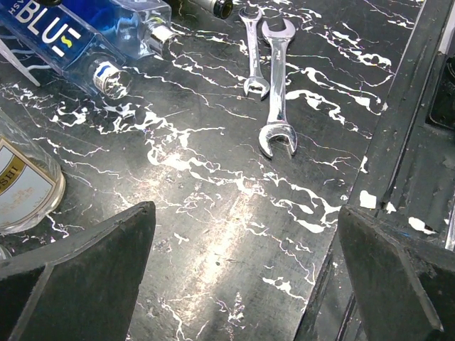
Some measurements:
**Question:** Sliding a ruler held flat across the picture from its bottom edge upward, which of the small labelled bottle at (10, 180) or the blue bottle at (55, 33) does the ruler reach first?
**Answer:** the small labelled bottle

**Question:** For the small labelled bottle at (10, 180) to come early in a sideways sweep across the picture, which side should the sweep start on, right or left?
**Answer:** left

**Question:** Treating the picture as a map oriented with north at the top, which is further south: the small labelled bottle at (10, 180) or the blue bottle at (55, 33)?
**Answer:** the small labelled bottle

